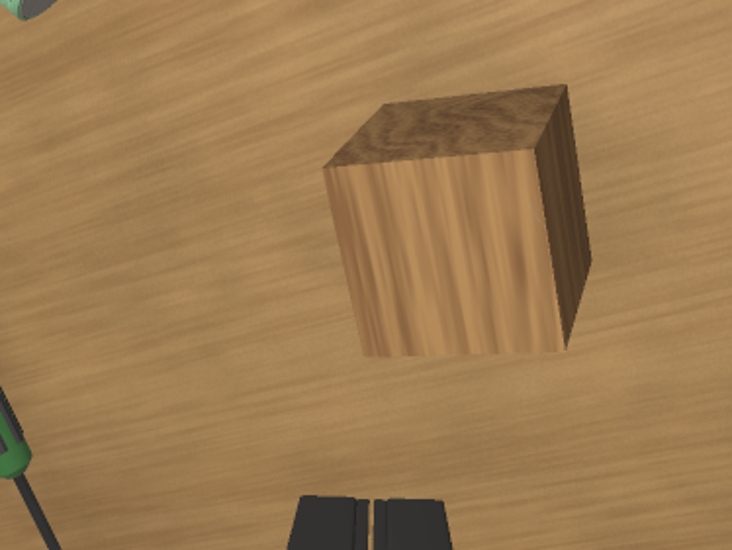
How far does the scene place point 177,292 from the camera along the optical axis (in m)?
0.313

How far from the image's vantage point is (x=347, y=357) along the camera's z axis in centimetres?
30.5

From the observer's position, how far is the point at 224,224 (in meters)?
0.298

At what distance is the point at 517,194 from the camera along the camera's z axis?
22.0cm

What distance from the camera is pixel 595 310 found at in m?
0.276

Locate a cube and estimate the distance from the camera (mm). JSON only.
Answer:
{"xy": [462, 224], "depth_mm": 227}

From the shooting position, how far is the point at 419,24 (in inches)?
10.14

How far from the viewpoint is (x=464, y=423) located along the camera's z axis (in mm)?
302

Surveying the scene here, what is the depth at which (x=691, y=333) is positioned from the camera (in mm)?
271
